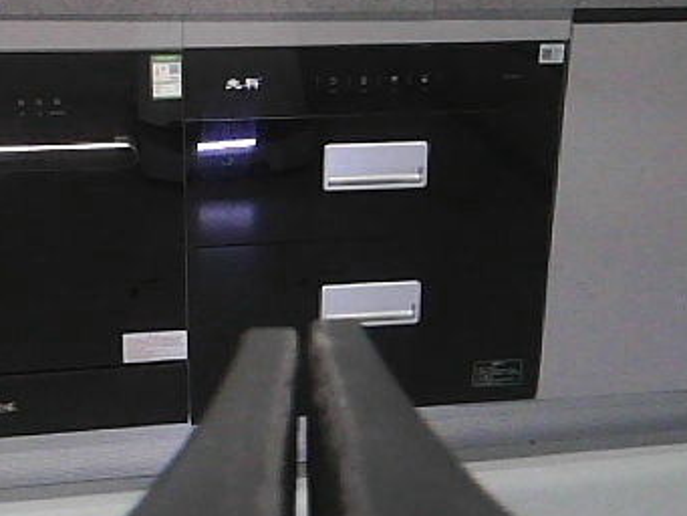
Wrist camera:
### how far away is the spot at pixel 538,293 from the camera in this shot
(Unit: m) Number only.
1.67

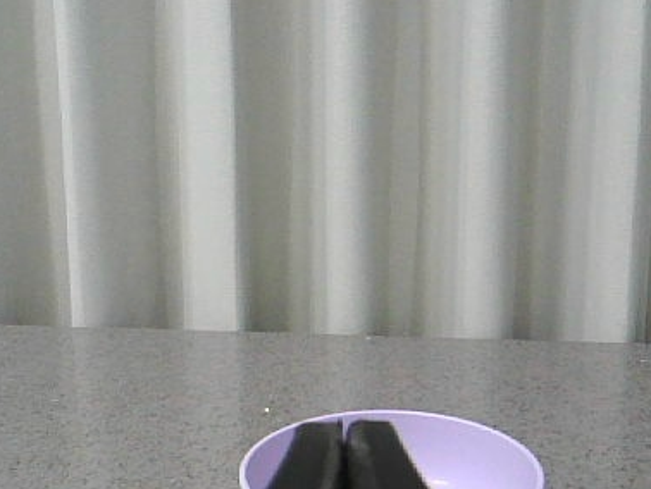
### how far away is the spot at pixel 224,61 from the camera in this shot
(Unit: m) Number only.
0.77

